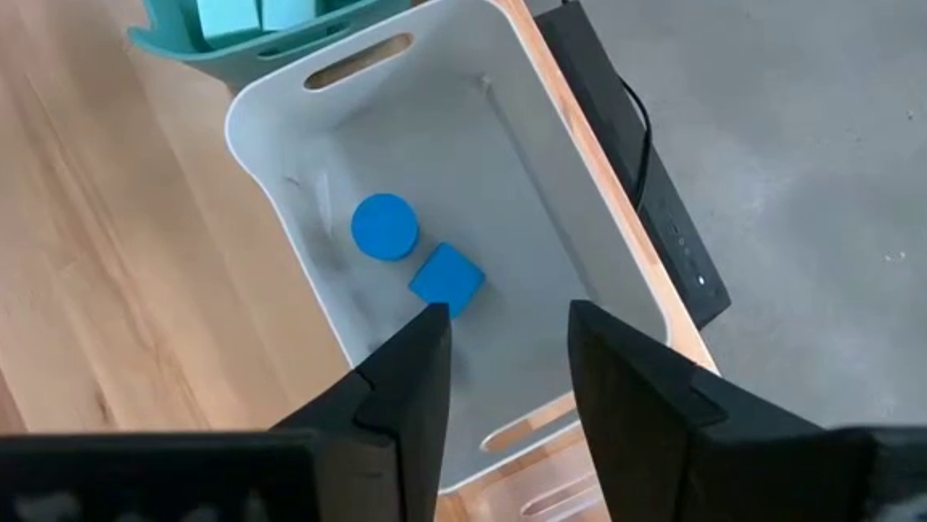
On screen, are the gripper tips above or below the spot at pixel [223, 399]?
above
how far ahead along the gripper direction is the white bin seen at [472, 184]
roughly 209 millimeters
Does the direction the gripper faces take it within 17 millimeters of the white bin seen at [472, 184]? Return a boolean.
false
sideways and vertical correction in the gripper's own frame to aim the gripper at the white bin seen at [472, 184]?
7 millimeters left / 28 millimeters down
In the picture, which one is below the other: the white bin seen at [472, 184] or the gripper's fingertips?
the gripper's fingertips
